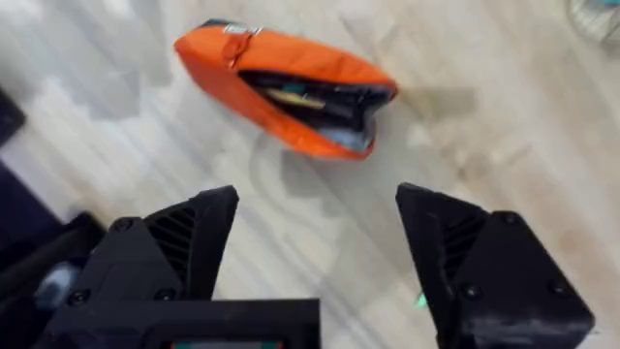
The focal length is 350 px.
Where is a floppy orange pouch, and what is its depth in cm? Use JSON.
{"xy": [297, 85], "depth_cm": 38.5}
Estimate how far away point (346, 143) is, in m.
0.384
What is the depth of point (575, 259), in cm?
45.0
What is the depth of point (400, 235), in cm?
45.4
